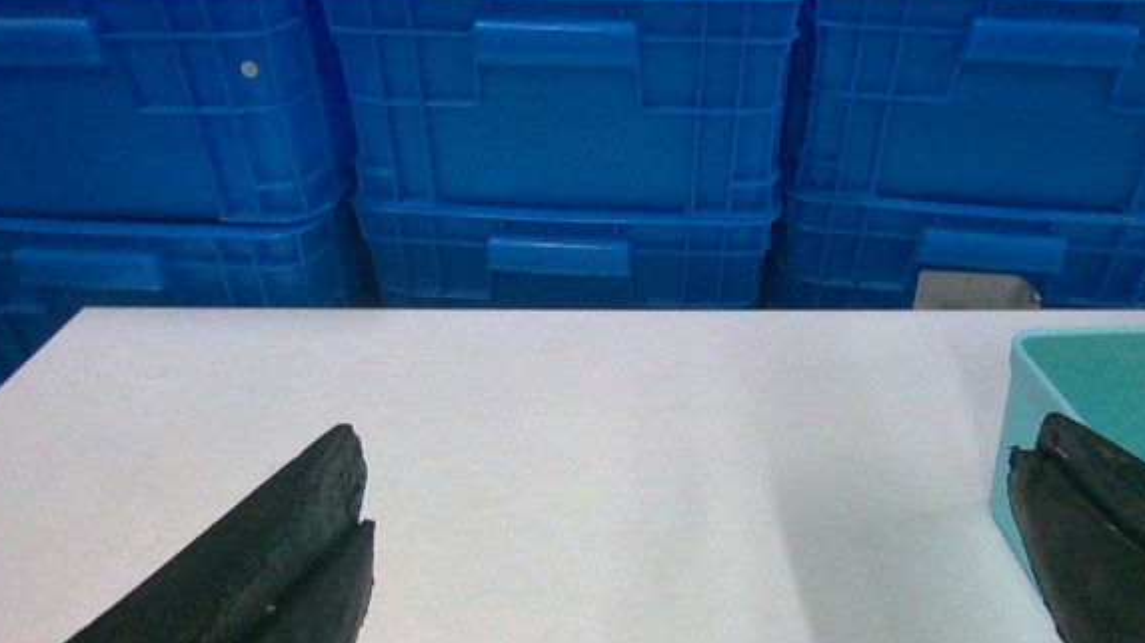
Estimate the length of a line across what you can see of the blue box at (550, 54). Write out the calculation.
True span ≈ 29.1 cm
Endpoints: (341, 51), (787, 59)
Apparent span = √((787 - 341)² + (59 - 51)²) = 446 px
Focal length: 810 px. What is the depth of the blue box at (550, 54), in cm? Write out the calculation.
Depth = focal length × true span / apparent span = 810 × 29.1 / 446 = 52.8 cm
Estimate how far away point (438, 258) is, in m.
0.61
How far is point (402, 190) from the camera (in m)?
0.58
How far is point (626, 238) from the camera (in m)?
0.59
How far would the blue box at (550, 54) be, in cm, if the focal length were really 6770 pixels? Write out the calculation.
Depth = focal length × true span / apparent span = 6770 × 29.1 / 446 = 441.7 cm
